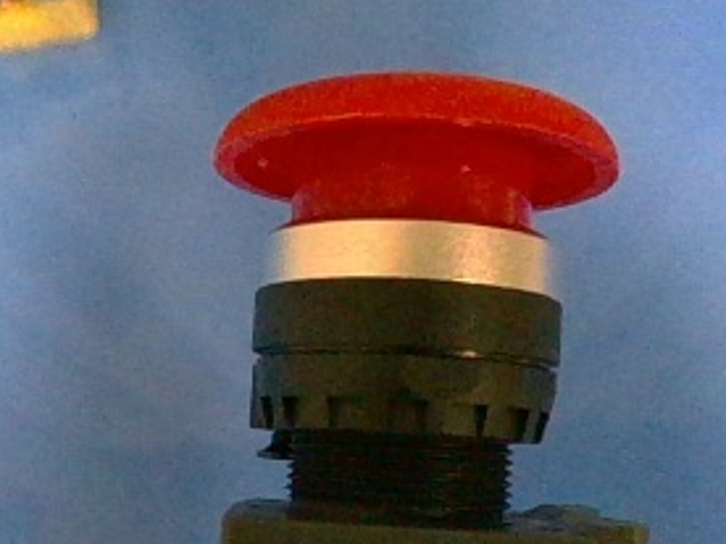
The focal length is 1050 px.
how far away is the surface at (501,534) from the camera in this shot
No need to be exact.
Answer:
0.08 m.
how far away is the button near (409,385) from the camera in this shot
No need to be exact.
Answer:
0.08 m.
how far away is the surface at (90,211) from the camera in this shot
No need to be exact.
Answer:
0.16 m.
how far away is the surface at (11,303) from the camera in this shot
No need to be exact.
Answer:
0.16 m.
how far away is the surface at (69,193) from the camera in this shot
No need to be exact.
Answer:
0.16 m.
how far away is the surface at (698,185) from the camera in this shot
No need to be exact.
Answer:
0.16 m.
